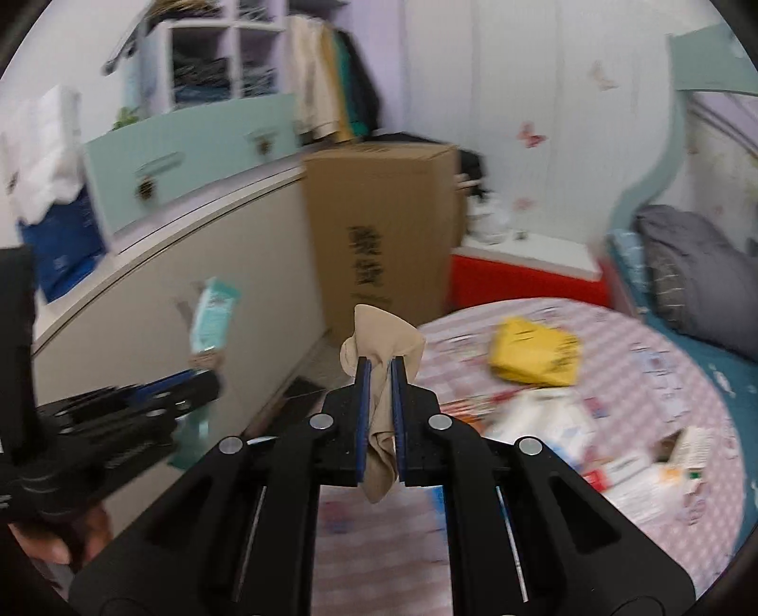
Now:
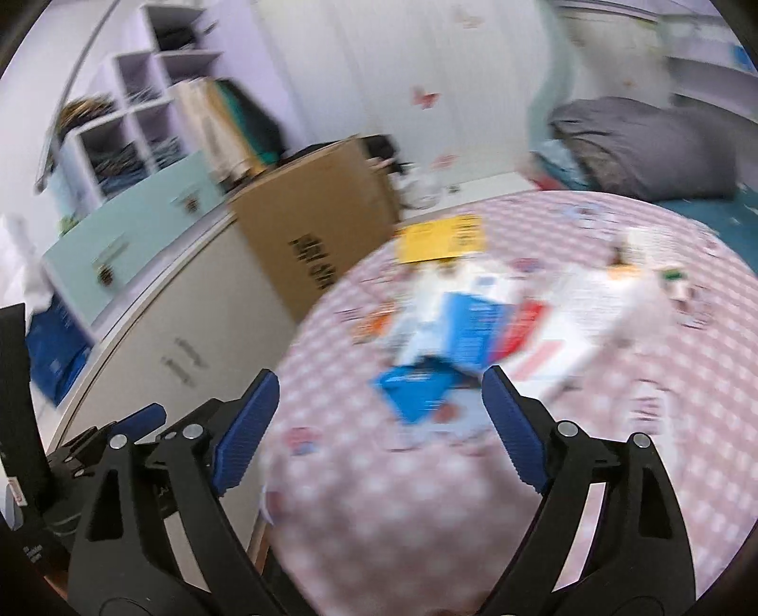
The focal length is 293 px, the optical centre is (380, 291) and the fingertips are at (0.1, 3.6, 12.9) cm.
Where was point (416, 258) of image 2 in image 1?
[507, 362]
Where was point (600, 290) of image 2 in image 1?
[650, 491]
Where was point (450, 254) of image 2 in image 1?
[544, 378]
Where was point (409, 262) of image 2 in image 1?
[499, 364]
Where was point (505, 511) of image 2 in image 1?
out of view
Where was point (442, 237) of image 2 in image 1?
[542, 352]
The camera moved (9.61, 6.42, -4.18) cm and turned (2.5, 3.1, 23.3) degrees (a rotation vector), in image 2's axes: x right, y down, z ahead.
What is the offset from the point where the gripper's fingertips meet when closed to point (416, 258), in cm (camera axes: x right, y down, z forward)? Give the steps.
In image 1: (507, 362)
Lens distortion: too large to triangulate
Depth ≈ 30.5 cm
Right of the camera = (x - centre x) · depth / focal length = (416 - 380) · 30.5 / 293 = 3.7 cm
Down from the camera = (y - centre y) · depth / focal length = (258 - 291) · 30.5 / 293 = -3.4 cm
From the fingertips = (right, down, depth) - fingertips = (3.7, -3.4, 30.5) - (0.1, 3.6, 12.9) = (3.6, -7.0, 17.6) cm
Would the fingertips close on that exact spot? no
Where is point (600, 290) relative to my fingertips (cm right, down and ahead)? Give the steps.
In image 1: (650, 491)
Lens distortion: too large to triangulate
Depth ≈ 16.1 cm
Right of the camera ≈ 15.3 cm
Down from the camera ≈ -0.1 cm
From the fingertips = (right, down, depth) - fingertips = (15.3, -0.1, 16.1) - (0.1, 3.6, 12.9) = (15.2, -3.7, 3.2) cm
Would the fingertips close on that exact spot? no
